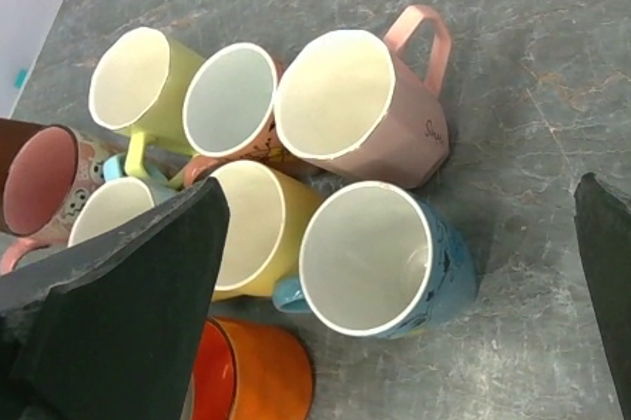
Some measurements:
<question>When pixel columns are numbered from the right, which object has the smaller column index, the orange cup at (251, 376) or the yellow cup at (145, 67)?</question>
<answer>the orange cup</answer>
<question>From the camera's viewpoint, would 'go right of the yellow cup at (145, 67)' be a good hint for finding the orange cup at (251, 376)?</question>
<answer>yes</answer>
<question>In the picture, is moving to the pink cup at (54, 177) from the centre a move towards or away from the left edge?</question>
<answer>towards</answer>
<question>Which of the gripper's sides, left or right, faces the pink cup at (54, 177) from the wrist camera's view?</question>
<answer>left</answer>
